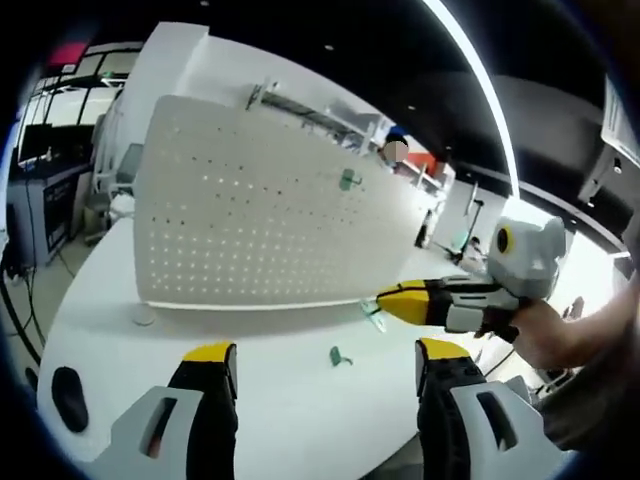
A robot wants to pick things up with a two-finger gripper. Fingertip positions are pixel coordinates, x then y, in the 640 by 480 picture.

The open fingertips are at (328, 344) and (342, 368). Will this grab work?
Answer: Yes

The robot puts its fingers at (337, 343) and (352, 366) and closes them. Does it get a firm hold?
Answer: No

